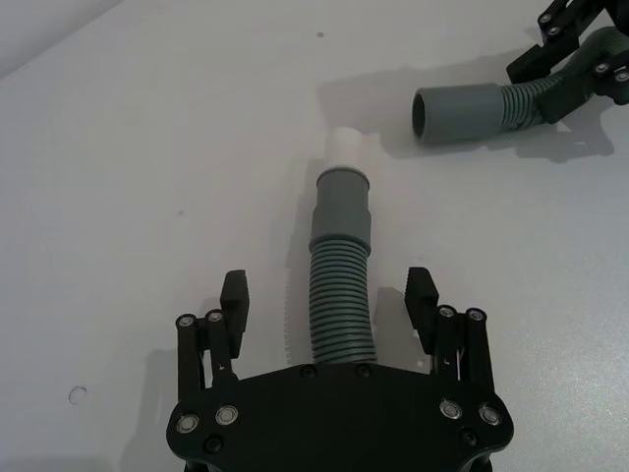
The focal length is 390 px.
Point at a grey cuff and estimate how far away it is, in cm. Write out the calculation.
Location: (340, 211)
Edges: (315, 206), (369, 210)
Apparent size = √((369 - 315)² + (210 - 206)²) = 54 px
Actual size ≈ 2.0 cm
Distance from the camera = focal length · actual size / apparent size = 390 · 2.0 / 54 = 14.4 cm
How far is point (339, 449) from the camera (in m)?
0.083
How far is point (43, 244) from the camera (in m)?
0.145
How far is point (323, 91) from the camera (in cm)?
20.1
